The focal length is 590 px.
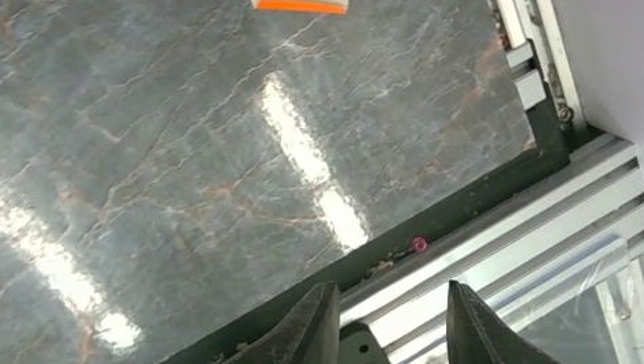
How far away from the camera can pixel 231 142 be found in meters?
0.321

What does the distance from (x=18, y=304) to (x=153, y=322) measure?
6.7 cm

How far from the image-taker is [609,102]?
14.65 inches

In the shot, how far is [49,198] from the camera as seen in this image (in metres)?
0.312

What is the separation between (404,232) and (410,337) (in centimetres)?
7.4

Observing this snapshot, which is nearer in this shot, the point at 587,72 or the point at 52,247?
the point at 52,247

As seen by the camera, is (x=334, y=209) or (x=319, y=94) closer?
(x=319, y=94)

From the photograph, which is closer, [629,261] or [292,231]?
[292,231]

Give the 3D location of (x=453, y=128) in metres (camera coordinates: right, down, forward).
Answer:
(0.078, -0.031, 0.343)

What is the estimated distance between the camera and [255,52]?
0.308 m

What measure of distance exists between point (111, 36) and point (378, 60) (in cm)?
13.1

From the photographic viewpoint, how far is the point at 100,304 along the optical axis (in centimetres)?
33.5

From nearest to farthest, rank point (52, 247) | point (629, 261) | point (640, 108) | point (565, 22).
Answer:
point (52, 247) → point (640, 108) → point (565, 22) → point (629, 261)

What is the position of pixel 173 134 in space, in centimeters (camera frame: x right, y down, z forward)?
(-7.4, -2.4, 31.4)

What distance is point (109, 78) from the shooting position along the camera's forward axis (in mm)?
300

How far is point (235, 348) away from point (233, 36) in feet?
0.603

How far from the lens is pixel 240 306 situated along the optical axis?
35.2 cm

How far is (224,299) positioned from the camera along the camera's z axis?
0.349m

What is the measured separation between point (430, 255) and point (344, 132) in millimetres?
101

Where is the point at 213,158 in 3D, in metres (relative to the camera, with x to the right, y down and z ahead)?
(-0.056, -0.012, 0.321)

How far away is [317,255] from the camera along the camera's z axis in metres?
0.352

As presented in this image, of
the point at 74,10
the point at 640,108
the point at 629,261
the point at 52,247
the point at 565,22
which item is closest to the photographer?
the point at 74,10
